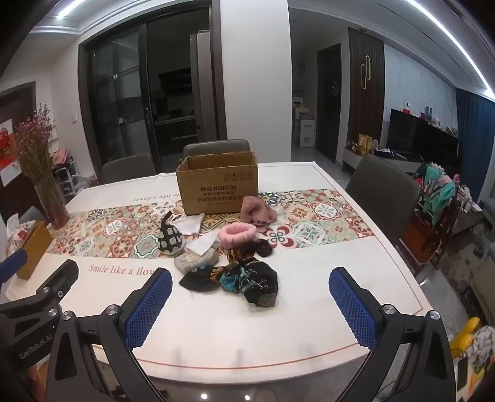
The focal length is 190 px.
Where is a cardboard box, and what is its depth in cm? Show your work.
Location: (213, 183)
Edge pixels: (178, 187), (257, 180)
Apparent span = √((257 - 178)² + (187 - 180)²) = 79 px
Actual span ≈ 22.8 cm
Distance = focal length · actual span / apparent span = 190 · 22.8 / 79 = 54.8 cm
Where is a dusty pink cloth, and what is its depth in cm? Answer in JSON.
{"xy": [255, 211], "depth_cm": 53.1}
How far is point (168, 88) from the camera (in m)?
2.931
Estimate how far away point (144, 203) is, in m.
0.672
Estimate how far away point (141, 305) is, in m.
0.068
